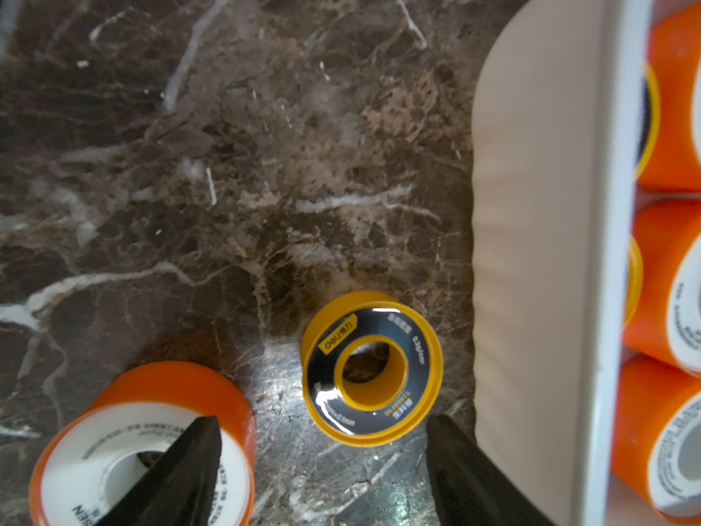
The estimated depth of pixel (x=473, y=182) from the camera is 12.7 centimeters.
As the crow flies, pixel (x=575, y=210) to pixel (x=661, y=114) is 8.3 centimeters.
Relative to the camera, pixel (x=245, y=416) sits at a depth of 11.3 centimeters.
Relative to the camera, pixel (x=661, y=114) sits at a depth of 11.9 centimeters.
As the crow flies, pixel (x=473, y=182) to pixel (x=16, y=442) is 20.8 centimeters.
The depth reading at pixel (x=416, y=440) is 14.7 centimeters.
